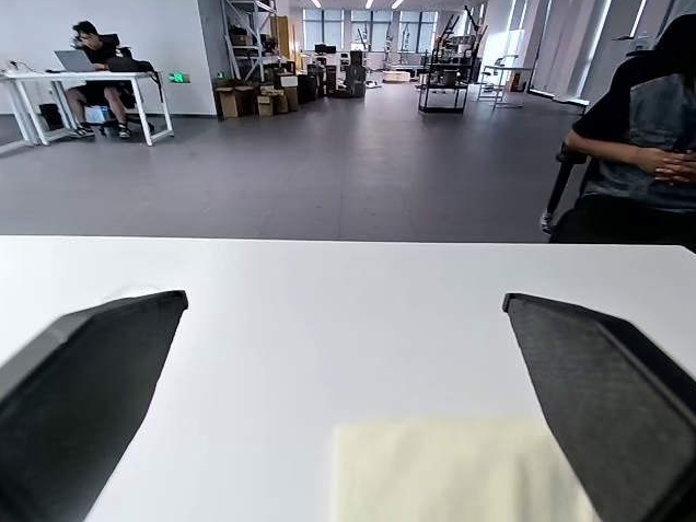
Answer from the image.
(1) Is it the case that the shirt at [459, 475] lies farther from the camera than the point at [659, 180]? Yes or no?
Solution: no
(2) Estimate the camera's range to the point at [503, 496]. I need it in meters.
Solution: In this image, the depth of the point at [503, 496] is roughly 0.190 meters.
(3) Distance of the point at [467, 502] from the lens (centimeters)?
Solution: From where the picture was taken, the point at [467, 502] is about 18.9 centimeters away.
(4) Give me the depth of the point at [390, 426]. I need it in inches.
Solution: Along the camera's viewing axis, the point at [390, 426] is 9.1 inches out.
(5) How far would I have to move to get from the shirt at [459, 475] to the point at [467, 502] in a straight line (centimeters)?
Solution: The 3D distance between the shirt at [459, 475] and the point at [467, 502] comes to 1.6 centimeters.
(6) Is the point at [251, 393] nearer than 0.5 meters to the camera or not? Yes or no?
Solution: yes
